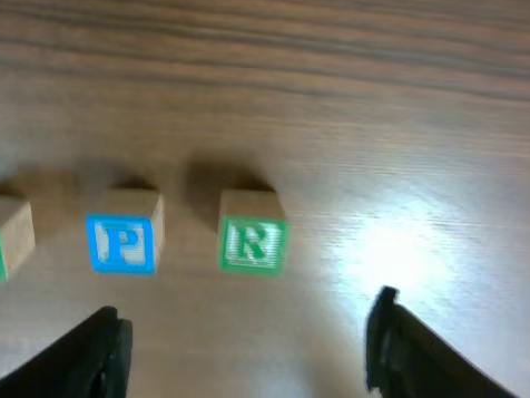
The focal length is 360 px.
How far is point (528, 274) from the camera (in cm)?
21.5
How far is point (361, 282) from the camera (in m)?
0.217
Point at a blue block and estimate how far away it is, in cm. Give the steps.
Pixel: (121, 238)
Edges: (89, 244), (154, 244)
Apparent span = 154 - 89 = 65 px
Physical span ≈ 3.0 cm
Distance = focal length * physical span / apparent span = 360 * 3.0 / 65 = 16.6 cm
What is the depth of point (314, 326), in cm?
23.2
